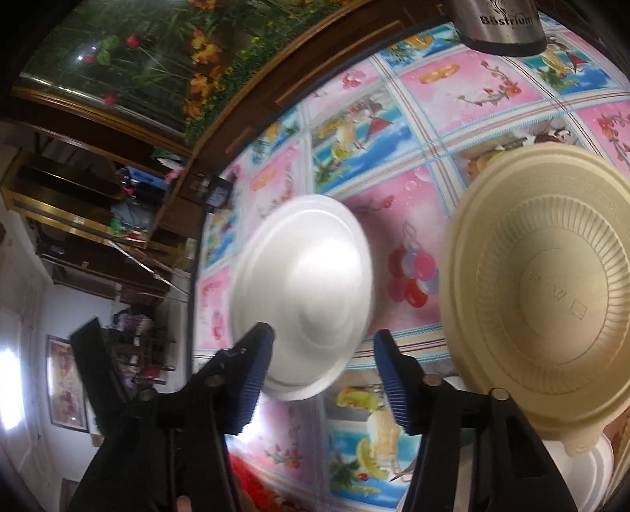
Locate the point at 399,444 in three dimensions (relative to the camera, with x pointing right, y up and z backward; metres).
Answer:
(0.056, -0.124, -0.134)

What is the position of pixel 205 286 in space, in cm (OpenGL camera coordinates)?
(-20.9, -2.8, -40.3)

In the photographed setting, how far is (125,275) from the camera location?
2.78 metres

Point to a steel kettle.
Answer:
(500, 23)

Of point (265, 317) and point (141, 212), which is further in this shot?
point (141, 212)

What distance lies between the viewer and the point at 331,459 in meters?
0.16

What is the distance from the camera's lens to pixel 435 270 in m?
0.15

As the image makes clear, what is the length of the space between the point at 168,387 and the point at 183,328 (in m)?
1.10

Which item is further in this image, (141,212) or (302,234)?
(141,212)

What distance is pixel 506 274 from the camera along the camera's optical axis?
118 mm

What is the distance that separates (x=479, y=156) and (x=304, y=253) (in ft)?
0.58

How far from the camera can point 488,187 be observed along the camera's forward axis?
0.326 ft

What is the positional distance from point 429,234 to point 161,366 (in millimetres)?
3498

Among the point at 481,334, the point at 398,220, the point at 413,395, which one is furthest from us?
the point at 398,220

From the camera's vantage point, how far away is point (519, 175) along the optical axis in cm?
9.1

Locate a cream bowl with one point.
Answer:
[547,291]

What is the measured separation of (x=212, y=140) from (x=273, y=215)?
118.1 cm

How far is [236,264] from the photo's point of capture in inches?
13.38

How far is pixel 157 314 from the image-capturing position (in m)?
3.46
